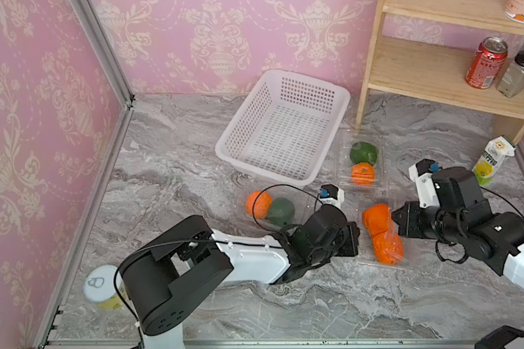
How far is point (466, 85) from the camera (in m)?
0.957
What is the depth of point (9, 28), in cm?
76.3
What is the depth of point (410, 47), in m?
1.054
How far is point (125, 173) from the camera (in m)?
1.055
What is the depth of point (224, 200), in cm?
99.9
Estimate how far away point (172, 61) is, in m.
1.165
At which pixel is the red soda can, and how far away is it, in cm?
(485, 63), 88.3 cm
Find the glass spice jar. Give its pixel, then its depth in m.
(515, 79), 0.891 m
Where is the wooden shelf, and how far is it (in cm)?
(399, 70), 99.7 cm
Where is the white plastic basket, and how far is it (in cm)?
(287, 125), 114.2 cm
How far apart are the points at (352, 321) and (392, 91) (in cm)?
52.8
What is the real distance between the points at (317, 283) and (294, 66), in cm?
62.3
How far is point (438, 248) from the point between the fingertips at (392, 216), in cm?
12.8
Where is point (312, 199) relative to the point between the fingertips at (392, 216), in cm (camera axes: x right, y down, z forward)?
-16.7, -3.9, -1.5
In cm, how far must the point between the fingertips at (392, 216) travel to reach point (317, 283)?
22.6
